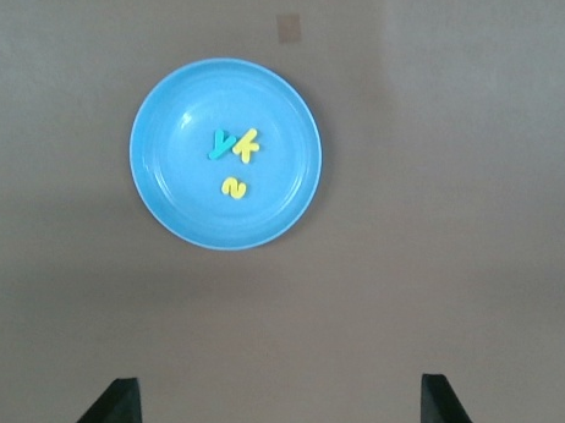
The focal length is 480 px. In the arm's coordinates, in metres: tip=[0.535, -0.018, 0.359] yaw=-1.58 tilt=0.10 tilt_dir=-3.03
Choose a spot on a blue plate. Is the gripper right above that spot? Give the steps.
Blue plate: at (207, 103)
Where the gripper would land: (299, 204)
Offset right in the image: about -0.095 m
Offset up in the image: about 0.107 m
Image right, in the arm's axes = (cos(yaw), sin(yaw)) = (cos(-1.58), sin(-1.58)) = (-0.009, -1.000)
Image up, in the arm's axes = (-sin(yaw), cos(yaw)) = (1.000, -0.009)
Move = offset right * image right + offset up * image up = -0.095 * (-0.009, -1.000) + 0.107 * (1.000, -0.009) = (0.108, 0.094) m
Goal = tip + move = (0.535, -0.018) + (0.108, 0.094) = (0.643, 0.076) m
Distance to move = sqrt(0.108^2 + 0.094^2) = 0.143 m
Lined up (within 0.02 m)? 0.143 >= 0.02, so no
